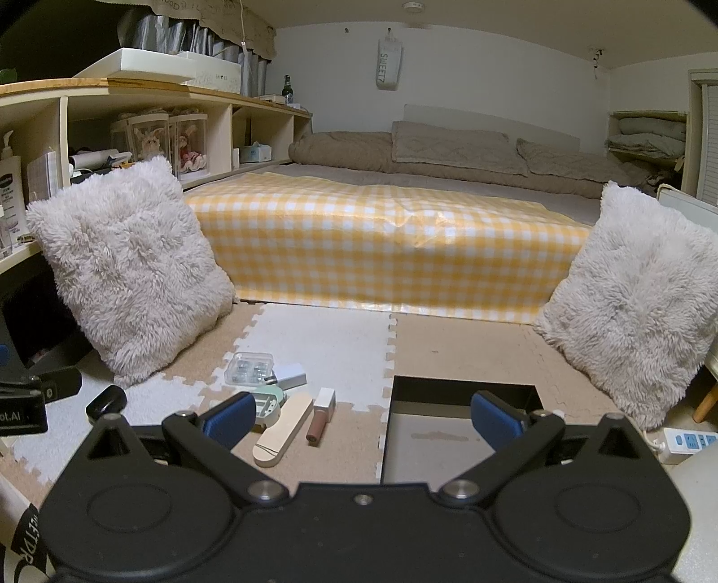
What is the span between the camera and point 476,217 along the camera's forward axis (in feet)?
2.027

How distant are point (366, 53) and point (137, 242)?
185.9 cm

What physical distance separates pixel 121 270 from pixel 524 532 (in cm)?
58.4

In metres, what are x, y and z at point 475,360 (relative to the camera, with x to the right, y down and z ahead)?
(0.196, 0.090, 0.579)

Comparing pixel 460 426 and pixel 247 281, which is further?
pixel 247 281

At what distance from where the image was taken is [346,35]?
151.7 centimetres

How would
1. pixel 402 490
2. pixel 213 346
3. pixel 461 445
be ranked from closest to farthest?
1. pixel 402 490
2. pixel 461 445
3. pixel 213 346

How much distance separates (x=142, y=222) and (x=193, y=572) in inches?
23.61

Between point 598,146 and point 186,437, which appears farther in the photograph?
point 598,146

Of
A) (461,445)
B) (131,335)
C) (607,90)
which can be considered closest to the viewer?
(461,445)

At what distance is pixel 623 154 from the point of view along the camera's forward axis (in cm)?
151.9

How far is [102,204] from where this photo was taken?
0.408 meters

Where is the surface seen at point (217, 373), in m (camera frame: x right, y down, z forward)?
(-0.254, 0.107, 0.518)

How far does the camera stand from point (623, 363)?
0.436 meters

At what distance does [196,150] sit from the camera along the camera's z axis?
916mm

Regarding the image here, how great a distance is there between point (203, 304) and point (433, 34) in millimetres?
1996

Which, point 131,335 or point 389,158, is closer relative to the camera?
point 131,335

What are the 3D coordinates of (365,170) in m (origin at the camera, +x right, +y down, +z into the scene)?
(-0.013, -0.712, 1.588)

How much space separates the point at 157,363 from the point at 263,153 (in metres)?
1.248

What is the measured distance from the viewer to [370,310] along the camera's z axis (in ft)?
2.400

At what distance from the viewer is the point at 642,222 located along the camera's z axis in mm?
432

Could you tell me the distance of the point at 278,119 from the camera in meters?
1.491

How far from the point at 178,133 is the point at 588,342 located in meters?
1.192
